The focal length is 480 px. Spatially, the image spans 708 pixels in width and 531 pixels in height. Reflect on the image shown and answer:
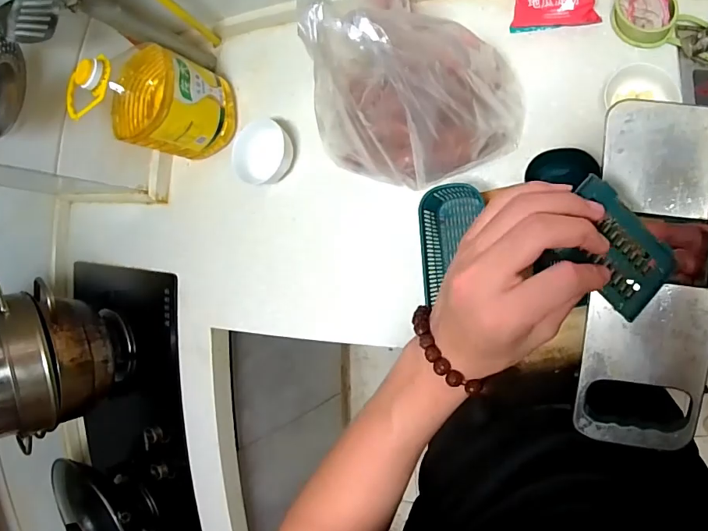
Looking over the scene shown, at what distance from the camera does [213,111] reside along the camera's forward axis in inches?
31.56

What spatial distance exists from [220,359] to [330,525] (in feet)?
2.120

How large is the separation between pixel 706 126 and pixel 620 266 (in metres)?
0.149

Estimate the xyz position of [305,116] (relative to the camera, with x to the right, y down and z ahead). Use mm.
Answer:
(-95, -255, 817)

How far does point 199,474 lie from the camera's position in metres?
0.959

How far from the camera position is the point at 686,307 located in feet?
0.996

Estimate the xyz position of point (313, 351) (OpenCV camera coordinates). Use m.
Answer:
(-0.100, 0.196, 1.109)

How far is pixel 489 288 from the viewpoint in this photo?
0.247 metres

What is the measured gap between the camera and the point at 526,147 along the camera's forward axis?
2.158ft

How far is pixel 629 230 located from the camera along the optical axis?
255mm

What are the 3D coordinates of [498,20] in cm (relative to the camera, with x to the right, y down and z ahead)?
(21.1, -39.8, 67.7)

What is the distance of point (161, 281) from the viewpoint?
94.7 centimetres

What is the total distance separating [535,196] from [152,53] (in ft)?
2.458

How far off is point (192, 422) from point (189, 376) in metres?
0.101

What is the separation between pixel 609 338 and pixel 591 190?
146 mm

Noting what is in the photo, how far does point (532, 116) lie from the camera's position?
661mm

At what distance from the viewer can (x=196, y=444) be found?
0.959 meters
